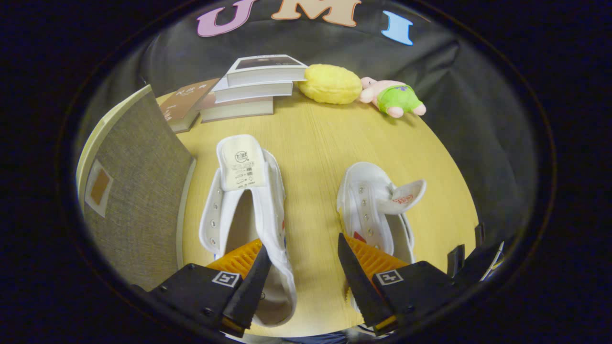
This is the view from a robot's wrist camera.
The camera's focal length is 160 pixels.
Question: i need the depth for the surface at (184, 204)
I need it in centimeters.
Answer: That's 17.6 centimeters.

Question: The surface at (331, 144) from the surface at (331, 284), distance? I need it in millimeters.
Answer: approx 260 millimeters

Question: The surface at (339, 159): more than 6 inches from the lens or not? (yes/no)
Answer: yes

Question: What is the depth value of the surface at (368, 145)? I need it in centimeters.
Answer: 29.1 centimeters, roughly.

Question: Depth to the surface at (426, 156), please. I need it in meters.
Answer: 0.305 meters.

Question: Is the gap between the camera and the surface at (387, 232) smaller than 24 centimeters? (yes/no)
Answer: yes

